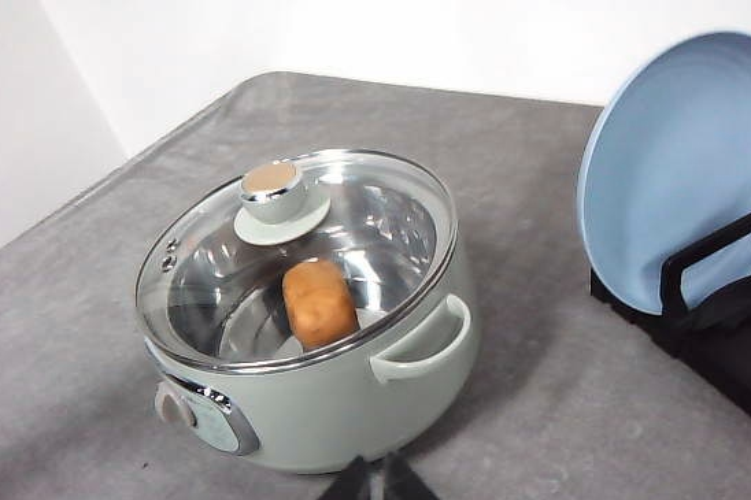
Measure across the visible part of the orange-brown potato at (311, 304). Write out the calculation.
True size ≈ 4.9 cm
Endpoints: (288, 310), (350, 295)
Apparent size = √((350 - 288)² + (310 - 295)²) = 64 px
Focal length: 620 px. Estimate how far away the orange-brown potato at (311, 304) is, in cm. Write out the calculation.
Depth = focal length · true size / apparent size = 620 · 4.9 / 64 = 47.5 cm
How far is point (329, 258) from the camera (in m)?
0.528
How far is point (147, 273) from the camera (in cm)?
46.5
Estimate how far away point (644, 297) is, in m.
0.474
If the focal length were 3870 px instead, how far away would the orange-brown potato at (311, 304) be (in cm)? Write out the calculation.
Depth = focal length · true size / apparent size = 3870 · 4.9 / 64 = 296.3 cm
